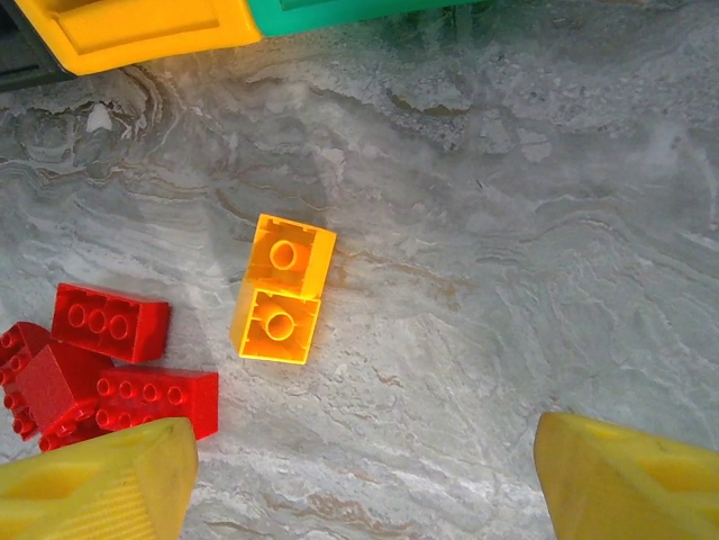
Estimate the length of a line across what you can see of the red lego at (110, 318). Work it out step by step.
Actual size ~ 3.5 cm
Edge pixels: (103, 353), (117, 291)
Apparent size = sqrt((117 - 103)**2 + (353 - 291)**2) = 64 px
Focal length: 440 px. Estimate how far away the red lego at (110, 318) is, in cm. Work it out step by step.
Depth = focal length * actual size / apparent size = 440 * 3.5 / 64 = 24.1 cm
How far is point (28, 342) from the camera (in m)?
0.258
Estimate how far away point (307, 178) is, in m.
0.219
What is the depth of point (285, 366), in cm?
21.8
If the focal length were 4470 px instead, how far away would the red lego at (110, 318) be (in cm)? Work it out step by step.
Depth = focal length * actual size / apparent size = 4470 * 3.5 / 64 = 244.5 cm
